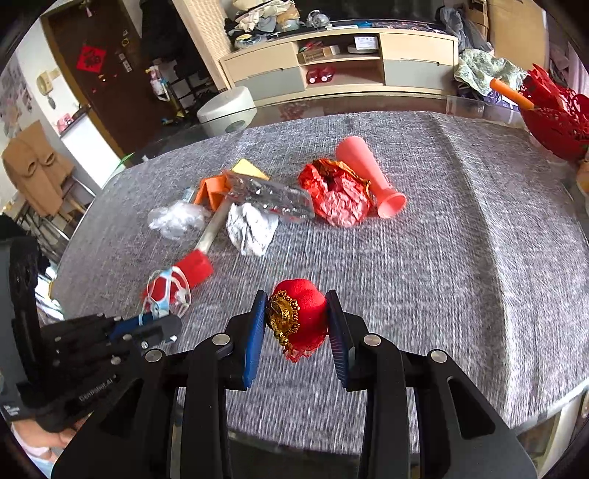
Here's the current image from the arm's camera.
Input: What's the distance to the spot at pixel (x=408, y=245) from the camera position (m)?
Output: approximately 0.169 meters
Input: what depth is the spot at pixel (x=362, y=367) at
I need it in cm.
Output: approximately 6.8 centimeters
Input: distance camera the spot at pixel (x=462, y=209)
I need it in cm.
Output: approximately 17.0 centimeters
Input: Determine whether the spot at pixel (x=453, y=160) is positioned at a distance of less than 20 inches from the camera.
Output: yes
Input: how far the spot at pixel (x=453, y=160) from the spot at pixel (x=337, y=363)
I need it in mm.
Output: approximately 250 millimeters
